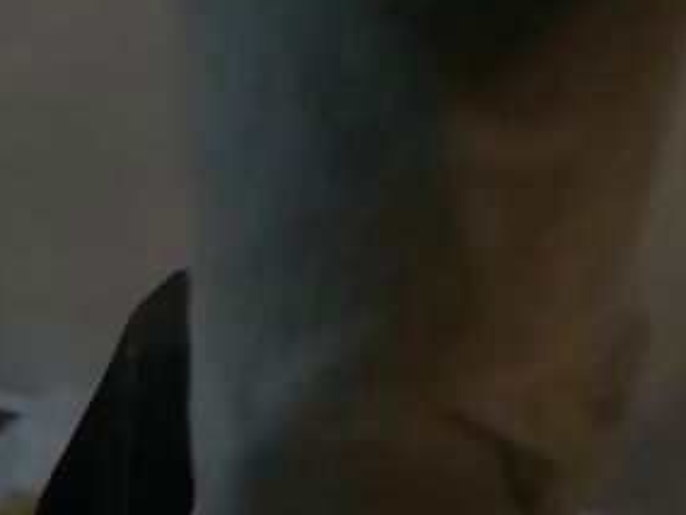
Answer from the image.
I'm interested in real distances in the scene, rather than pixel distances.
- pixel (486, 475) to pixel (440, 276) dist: 0.014 meters
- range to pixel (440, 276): 0.051 meters
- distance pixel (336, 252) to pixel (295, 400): 0.010 meters
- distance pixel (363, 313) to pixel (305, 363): 0.005 meters
